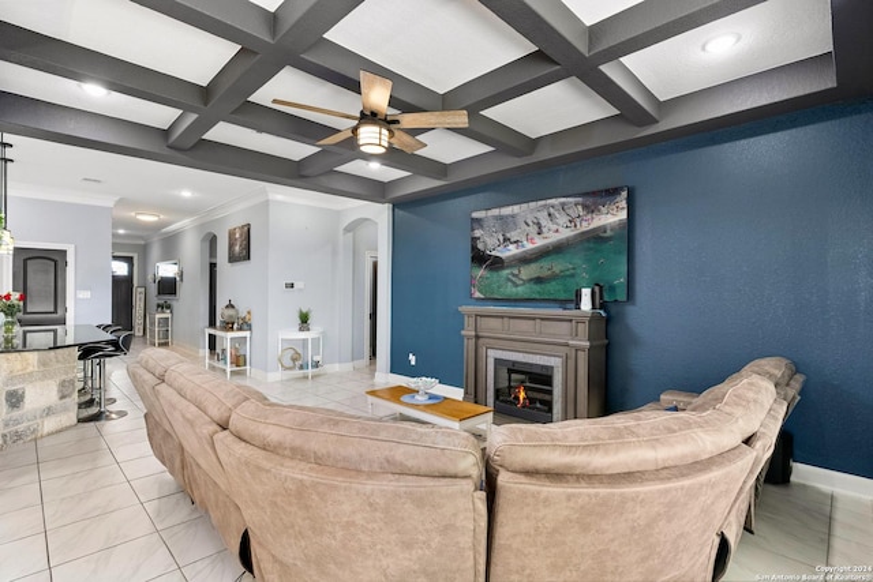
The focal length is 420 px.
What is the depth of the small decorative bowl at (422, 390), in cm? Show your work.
Edge pixels: (409, 385), (438, 385)
Real span: about 25.5 cm
Apparent span = 438 - 409 = 29 px
Distance = focal length * real span / apparent span = 420 * 25.5 / 29 = 369.3 cm
